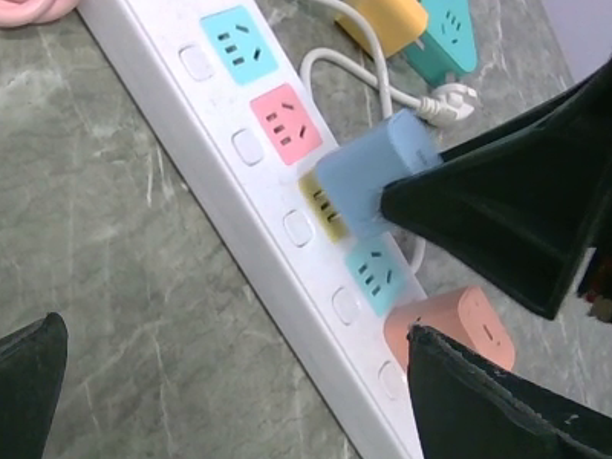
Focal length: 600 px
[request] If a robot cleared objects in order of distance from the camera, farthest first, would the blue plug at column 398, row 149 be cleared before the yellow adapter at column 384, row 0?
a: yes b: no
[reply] b: no
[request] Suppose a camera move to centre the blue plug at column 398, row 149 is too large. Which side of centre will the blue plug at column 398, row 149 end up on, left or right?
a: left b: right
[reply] a: left
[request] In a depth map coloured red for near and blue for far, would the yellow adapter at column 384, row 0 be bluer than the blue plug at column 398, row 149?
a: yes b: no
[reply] a: yes
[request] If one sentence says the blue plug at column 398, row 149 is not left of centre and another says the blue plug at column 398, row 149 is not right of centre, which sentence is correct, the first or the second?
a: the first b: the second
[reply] a: the first
